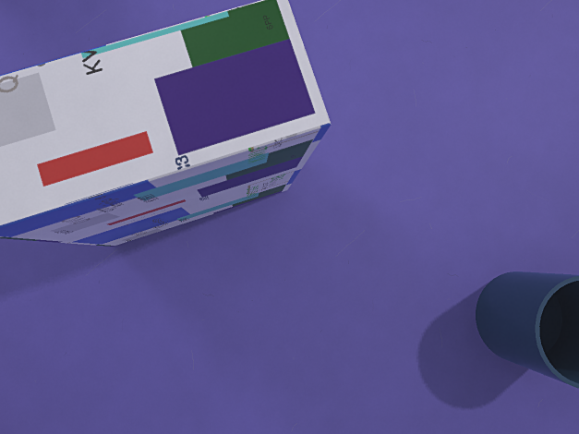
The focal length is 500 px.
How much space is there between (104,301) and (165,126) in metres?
0.249

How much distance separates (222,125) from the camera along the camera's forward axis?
0.683ft

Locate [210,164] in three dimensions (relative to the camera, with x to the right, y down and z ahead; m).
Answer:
(-0.034, -0.022, 0.213)

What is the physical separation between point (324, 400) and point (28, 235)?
27.9cm

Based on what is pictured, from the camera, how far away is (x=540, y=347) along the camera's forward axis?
34.8cm

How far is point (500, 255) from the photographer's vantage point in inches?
17.39

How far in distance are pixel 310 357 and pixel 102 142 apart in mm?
279

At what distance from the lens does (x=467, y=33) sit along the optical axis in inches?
17.92

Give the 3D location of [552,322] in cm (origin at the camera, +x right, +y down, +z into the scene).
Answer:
(22.3, 8.9, 43.7)

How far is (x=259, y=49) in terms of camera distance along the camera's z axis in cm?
21.2

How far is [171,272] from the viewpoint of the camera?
415 millimetres

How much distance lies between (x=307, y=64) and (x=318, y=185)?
222 millimetres

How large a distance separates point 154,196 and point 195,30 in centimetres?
8.1

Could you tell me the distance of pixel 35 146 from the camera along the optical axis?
0.201m

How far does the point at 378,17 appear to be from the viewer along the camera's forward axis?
1.472ft

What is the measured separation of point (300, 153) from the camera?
26.2 cm

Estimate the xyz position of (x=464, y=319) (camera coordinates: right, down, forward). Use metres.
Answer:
(0.148, 0.087, 0.434)
